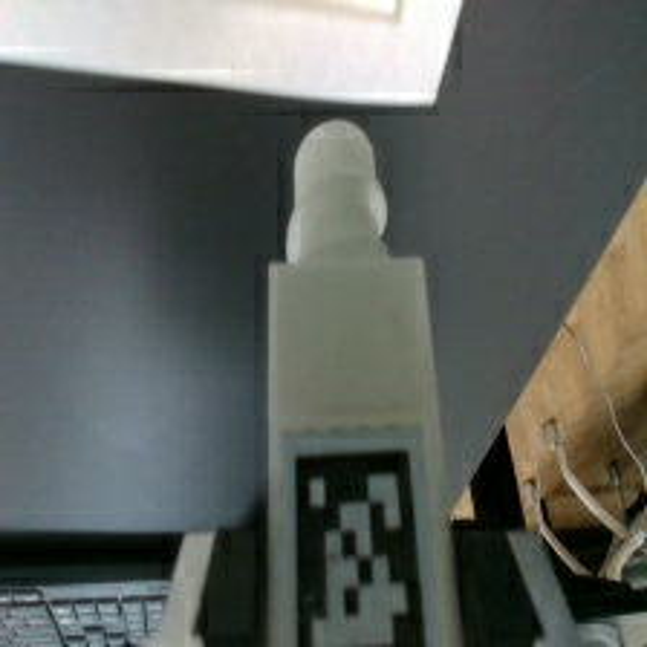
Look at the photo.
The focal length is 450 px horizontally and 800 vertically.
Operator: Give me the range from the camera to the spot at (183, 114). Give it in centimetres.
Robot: Roughly 20.1cm from the viewpoint.
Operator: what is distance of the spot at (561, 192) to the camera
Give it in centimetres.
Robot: Its depth is about 25.3cm.
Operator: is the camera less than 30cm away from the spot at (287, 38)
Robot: Yes
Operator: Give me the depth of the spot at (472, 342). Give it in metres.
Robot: Looks like 0.314m.
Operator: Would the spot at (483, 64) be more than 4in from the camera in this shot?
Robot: Yes
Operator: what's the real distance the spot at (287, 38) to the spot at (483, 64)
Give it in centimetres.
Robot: Straight line: 9.9cm.
